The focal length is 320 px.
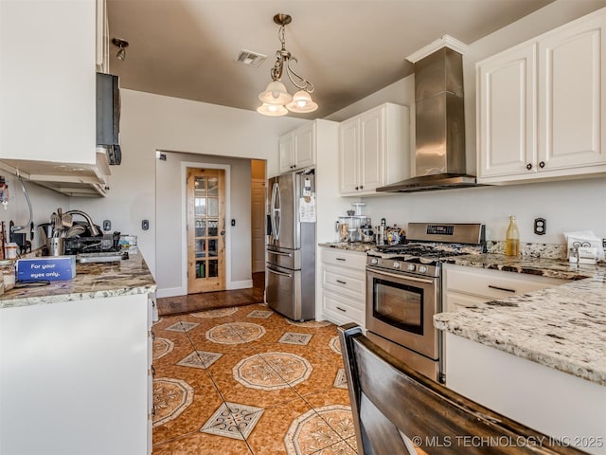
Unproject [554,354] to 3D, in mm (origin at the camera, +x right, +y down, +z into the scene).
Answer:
(512, 260, 662)

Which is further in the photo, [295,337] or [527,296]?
[295,337]

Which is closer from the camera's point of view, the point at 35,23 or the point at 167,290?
the point at 35,23

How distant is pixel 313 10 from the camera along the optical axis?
90.6 inches

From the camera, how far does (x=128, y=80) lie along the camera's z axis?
3.37m

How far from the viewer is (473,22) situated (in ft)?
8.14

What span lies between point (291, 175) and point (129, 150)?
1822 millimetres

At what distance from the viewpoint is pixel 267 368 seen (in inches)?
99.6

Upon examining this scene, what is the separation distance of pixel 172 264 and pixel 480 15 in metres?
4.62

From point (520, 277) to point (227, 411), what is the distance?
1.94 metres

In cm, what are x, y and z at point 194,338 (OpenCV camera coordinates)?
(-105, 108, 316)

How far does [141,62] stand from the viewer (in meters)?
3.01

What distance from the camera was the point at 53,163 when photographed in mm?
1470

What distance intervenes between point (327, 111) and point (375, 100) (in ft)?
2.77

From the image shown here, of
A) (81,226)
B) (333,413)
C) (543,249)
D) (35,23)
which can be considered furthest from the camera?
(81,226)

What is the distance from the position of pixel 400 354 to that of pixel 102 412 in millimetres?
2022

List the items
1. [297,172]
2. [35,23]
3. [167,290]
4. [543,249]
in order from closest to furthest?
[35,23] < [543,249] < [297,172] < [167,290]

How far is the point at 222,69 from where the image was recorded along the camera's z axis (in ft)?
10.4

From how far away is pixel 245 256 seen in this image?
5.51m

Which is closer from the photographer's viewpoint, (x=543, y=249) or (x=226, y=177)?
(x=543, y=249)

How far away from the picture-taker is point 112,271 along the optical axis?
72.7 inches

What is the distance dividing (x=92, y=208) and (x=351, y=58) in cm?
307

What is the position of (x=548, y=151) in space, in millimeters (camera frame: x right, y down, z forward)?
(1502, -466, 1985)
